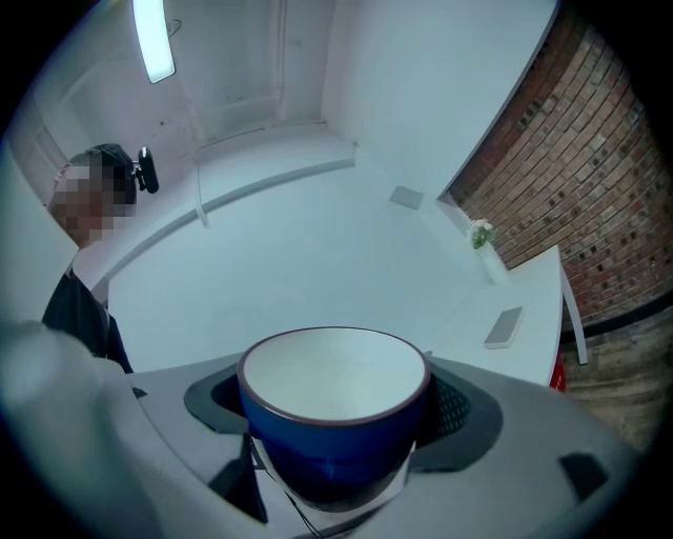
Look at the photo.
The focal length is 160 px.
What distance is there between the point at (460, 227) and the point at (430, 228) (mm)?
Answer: 195 mm
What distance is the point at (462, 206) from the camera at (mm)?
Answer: 884 mm
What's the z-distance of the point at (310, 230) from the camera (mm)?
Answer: 836 mm
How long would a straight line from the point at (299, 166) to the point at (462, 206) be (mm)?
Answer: 1150 mm
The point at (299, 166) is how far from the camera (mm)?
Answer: 968 mm
